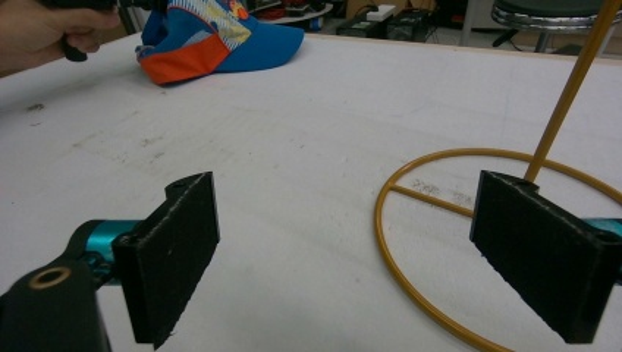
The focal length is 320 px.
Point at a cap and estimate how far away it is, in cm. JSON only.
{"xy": [204, 38], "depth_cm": 39.3}
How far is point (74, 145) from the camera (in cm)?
30.9
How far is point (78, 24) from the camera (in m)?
0.36
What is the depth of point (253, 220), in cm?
21.2
